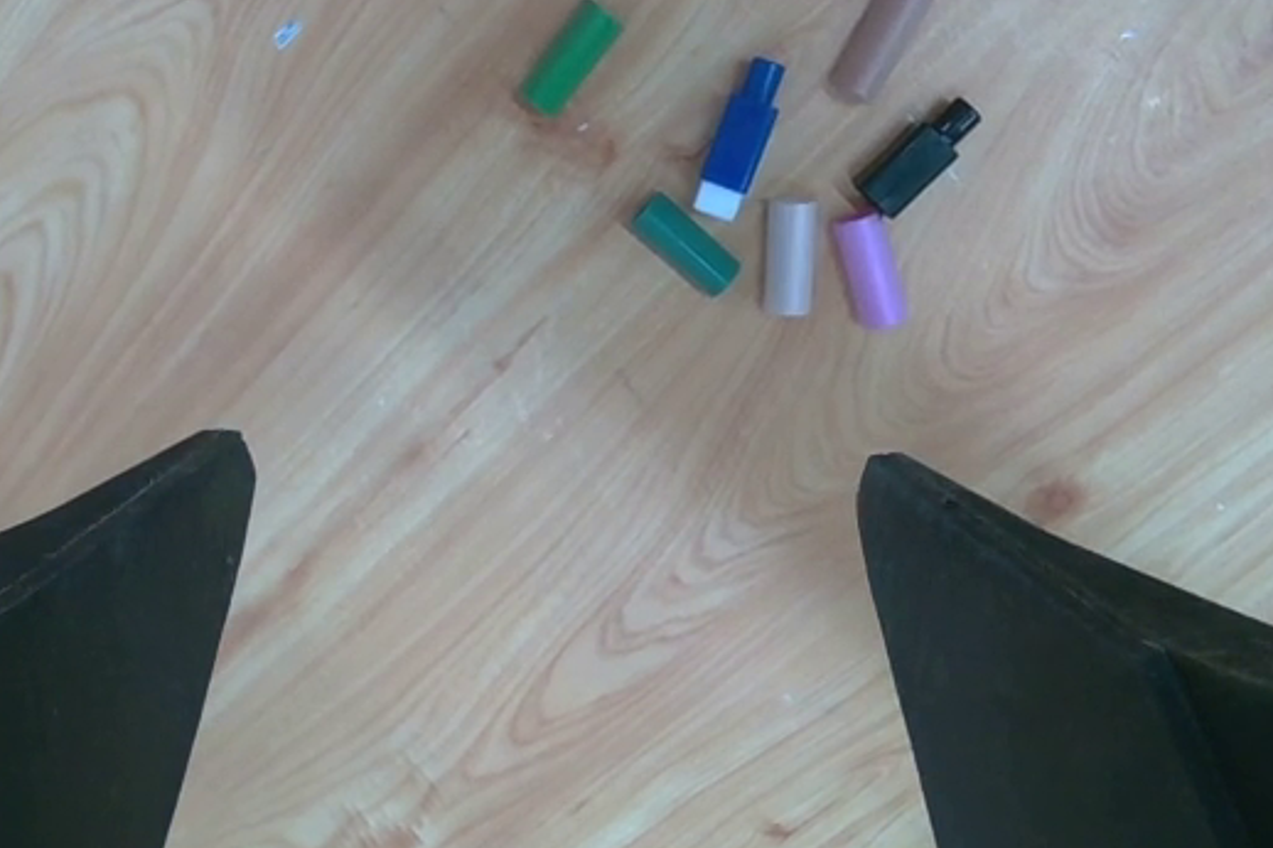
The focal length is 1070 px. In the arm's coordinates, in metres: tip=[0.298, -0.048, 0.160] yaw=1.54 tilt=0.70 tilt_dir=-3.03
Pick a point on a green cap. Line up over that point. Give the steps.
Green cap: pixel (667, 227)
Spot straight below the gripper: (621, 302)
Offset right in the picture ≈ 0.012 m
Offset up in the picture ≈ 0.022 m
Picture right, in the arm's axes = (cos(yaw), sin(yaw)) = (cos(1.54), sin(1.54)) = (0.031, 1.000)
Picture up, in the arm's axes = (-sin(yaw), cos(yaw)) = (-1.000, 0.031)
Move = offset right × picture right + offset up × picture up = 0.012 × (0.031, 1.000) + 0.022 × (-1.000, 0.031) = (-0.022, 0.013) m
New position = tip + move = (0.298, -0.048) + (-0.022, 0.013) = (0.276, -0.035) m
Distance to move = √((-0.022)² + 0.013²) = 0.026 m
Lined up to begin with (within 0.02 m)? 0.026 ≥ 0.02, so no
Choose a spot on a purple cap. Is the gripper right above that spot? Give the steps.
Purple cap: pixel (861, 232)
Spot straight below the gripper: (621, 302)
Offset right in the picture ≈ 0.062 m
Offset up in the picture ≈ 0.022 m
Picture right, in the arm's axes = (cos(yaw), sin(yaw)) = (cos(1.54), sin(1.54)) = (0.031, 1.000)
Picture up, in the arm's axes = (-sin(yaw), cos(yaw)) = (-1.000, 0.031)
Move = offset right × picture right + offset up × picture up = 0.062 × (0.031, 1.000) + 0.022 × (-1.000, 0.031) = (-0.020, 0.063) m
New position = tip + move = (0.298, -0.048) + (-0.020, 0.063) = (0.278, 0.015) m
Distance to move = √((-0.020)² + 0.063²) = 0.066 m
Lined up (within 0.02 m)? 0.066 ≥ 0.02, so no
